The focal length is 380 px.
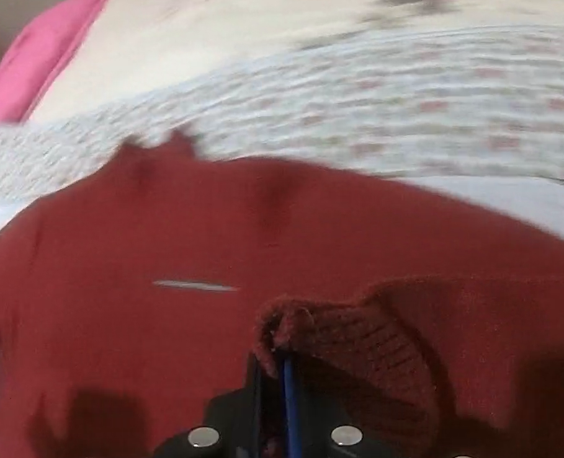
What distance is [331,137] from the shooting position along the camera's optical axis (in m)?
0.299

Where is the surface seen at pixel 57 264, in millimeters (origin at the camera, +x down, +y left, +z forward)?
(38, 265, 393)

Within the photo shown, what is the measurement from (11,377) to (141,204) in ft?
0.924

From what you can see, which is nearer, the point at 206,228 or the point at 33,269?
the point at 206,228

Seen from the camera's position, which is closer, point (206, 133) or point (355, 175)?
point (355, 175)

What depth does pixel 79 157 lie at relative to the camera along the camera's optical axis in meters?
0.470

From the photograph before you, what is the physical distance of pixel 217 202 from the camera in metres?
0.317

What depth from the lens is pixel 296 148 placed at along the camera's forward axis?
12.33 inches

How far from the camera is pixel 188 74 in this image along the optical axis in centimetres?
45.5

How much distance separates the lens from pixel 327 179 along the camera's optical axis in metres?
0.275

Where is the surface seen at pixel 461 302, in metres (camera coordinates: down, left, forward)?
(0.033, -0.086, 0.165)

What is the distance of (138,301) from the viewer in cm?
32.8

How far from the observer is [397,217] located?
0.242 m

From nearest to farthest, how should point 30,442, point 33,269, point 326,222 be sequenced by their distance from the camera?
1. point 326,222
2. point 30,442
3. point 33,269

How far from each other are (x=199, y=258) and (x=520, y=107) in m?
0.281

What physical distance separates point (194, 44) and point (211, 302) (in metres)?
0.388

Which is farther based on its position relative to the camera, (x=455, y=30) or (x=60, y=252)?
(x=60, y=252)

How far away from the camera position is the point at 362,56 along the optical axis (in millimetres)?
326

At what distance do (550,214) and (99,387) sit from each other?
39.4cm

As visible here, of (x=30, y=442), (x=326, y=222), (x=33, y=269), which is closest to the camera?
(x=326, y=222)

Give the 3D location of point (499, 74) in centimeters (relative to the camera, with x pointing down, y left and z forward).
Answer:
(-12.5, -17.0, 24.7)

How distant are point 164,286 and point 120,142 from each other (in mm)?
242

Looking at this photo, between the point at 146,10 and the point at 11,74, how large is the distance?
0.375 m
